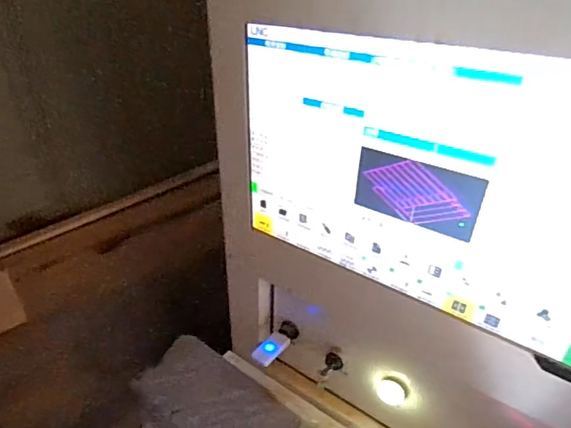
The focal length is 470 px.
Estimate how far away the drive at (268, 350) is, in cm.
67.2
